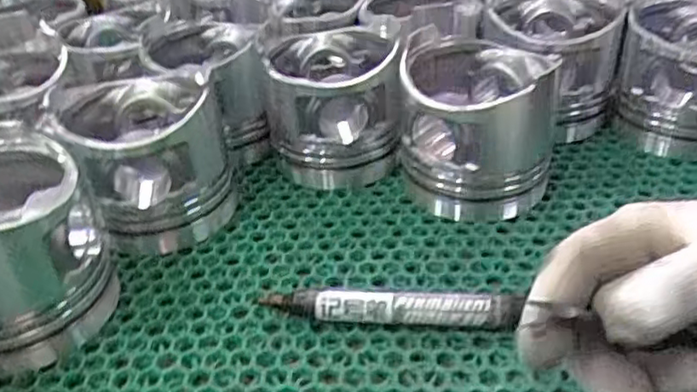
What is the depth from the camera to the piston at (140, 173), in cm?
37.5
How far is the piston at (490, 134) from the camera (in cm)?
37.9
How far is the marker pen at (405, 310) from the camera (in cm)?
30.5
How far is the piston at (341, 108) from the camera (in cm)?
41.5
